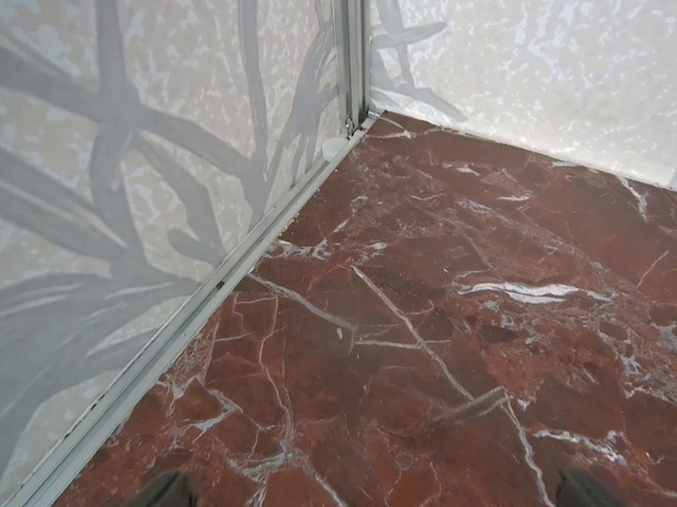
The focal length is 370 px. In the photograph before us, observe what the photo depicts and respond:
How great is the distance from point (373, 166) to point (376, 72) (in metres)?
0.149

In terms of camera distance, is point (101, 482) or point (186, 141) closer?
point (101, 482)

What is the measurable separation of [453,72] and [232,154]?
26.8 centimetres

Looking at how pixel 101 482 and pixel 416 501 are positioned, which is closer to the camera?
pixel 416 501

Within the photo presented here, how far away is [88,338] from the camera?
298mm

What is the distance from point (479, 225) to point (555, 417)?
0.171m

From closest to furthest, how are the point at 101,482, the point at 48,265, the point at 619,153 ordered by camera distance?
the point at 101,482
the point at 48,265
the point at 619,153

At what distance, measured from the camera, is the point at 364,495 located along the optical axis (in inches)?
8.45

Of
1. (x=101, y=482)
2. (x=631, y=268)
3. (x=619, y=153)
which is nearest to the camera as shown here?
(x=101, y=482)

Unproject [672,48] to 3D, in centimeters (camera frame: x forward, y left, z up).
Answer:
(32.6, -30.6, 17.6)

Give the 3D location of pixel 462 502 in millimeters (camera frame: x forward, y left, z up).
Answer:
(207, -74, -138)

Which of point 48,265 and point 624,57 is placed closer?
point 48,265

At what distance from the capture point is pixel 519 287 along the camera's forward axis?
29.9 cm

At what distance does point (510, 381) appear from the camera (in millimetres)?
250

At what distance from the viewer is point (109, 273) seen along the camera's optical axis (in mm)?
299

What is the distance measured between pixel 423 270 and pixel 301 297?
0.105 meters

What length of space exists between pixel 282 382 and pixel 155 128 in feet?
0.655

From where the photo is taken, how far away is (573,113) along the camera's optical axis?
399 millimetres

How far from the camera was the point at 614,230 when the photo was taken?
1.085 ft

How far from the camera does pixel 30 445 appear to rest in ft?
0.925

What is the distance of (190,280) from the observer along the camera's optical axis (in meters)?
0.372

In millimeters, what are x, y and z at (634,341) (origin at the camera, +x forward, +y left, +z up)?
(260, -224, -63)

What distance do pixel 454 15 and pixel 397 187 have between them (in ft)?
0.610
